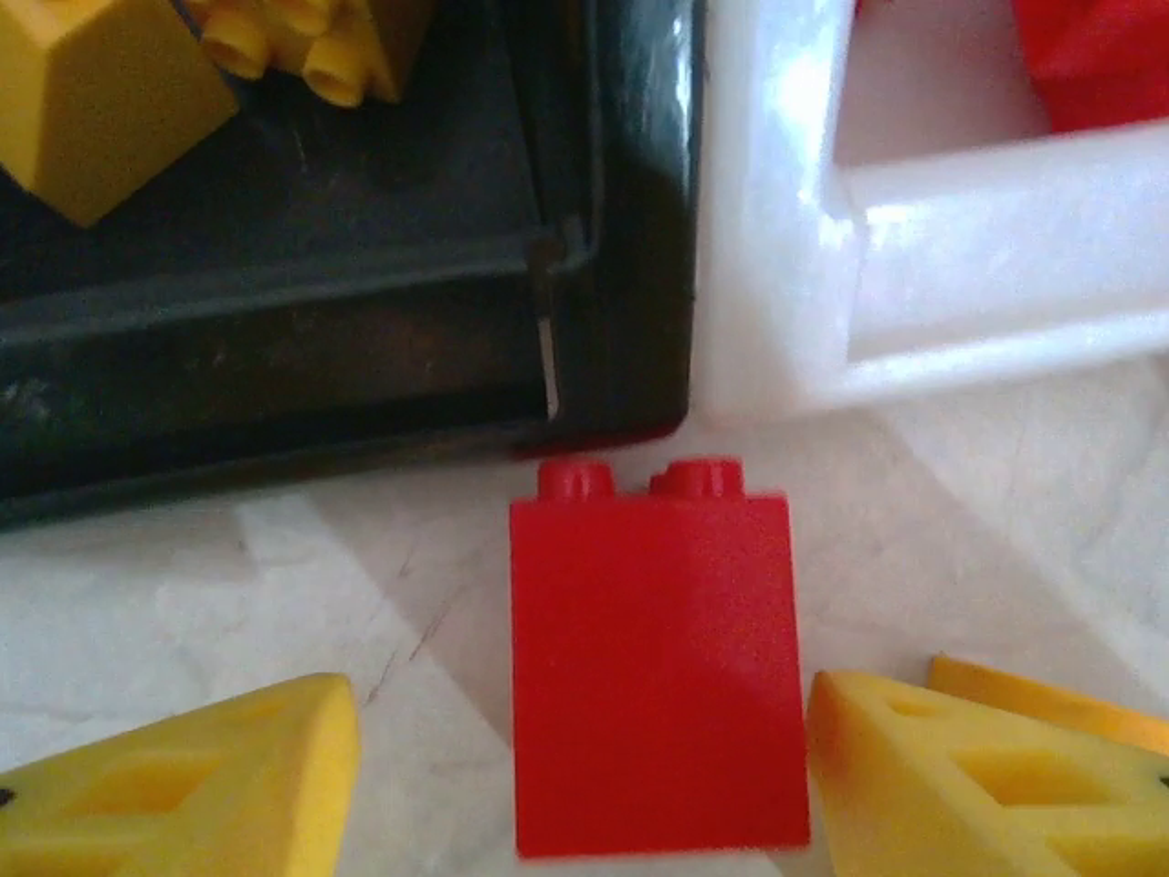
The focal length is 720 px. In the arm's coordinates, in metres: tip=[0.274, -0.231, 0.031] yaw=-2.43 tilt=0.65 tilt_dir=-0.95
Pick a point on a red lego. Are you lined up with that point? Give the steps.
Red lego: at (658, 678)
Spot straight below the gripper: (580, 712)
Gap right in the picture ≈ 0.007 m
Gap up in the picture ≈ 0.006 m
Picture right, in the arm's axes = (cos(yaw), sin(yaw)) = (cos(-2.43), sin(-2.43)) = (-0.757, -0.653)
Picture up, in the arm's axes = (-sin(yaw), cos(yaw)) = (0.653, -0.757)
Move = gap right · picture right + gap up · picture up = 0.007 · (-0.757, -0.653) + 0.006 · (0.653, -0.757) = (-0.001, -0.009) m
New position = tip + move = (0.274, -0.231) + (-0.001, -0.009) = (0.273, -0.240) m
Distance to move = √((-0.001)² + (-0.009)²) = 0.009 m
Lined up (within 0.02 m)? 0.009 < 0.02, so yes
